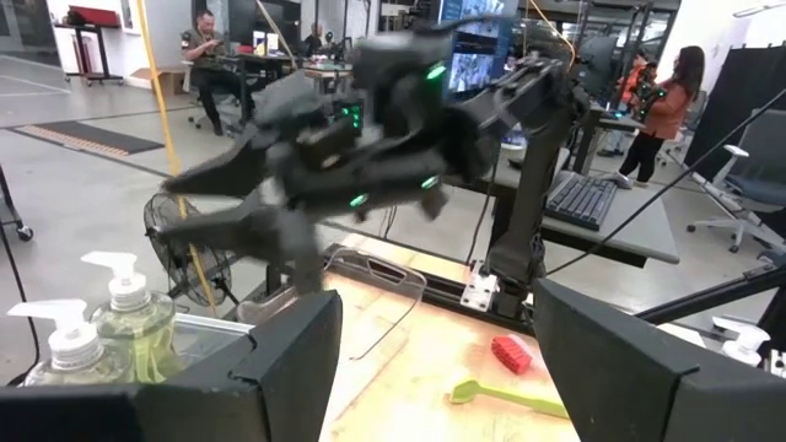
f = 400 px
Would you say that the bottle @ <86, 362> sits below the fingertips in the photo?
Yes.
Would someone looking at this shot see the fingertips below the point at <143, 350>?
No.
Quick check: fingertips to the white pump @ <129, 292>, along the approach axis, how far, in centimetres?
18.7 centimetres.
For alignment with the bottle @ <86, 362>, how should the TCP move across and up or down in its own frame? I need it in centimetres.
Left 22.6 centimetres; down 12.8 centimetres.
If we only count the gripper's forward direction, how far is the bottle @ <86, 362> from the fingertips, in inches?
5.0 inches.
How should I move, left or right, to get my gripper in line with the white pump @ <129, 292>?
Left.
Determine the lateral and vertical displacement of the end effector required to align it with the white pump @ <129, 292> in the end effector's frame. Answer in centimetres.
Left 22.9 centimetres; down 10.7 centimetres.
